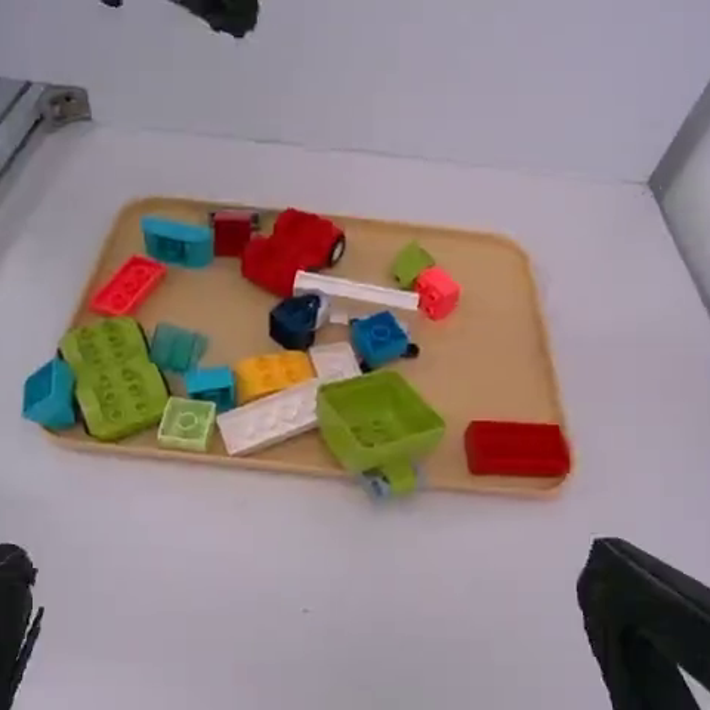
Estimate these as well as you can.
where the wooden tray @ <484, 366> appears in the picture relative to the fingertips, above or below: above
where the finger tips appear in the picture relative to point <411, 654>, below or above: above
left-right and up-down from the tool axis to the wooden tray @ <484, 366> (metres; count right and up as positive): (0.14, -0.13)
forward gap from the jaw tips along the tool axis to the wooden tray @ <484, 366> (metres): 0.35
